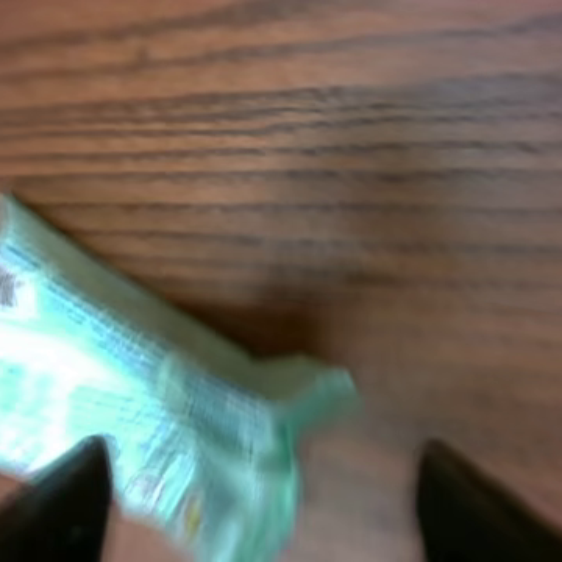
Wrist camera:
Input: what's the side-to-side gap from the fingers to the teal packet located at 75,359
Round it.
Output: 6 cm to the left.
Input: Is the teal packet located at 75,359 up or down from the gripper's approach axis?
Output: Down.
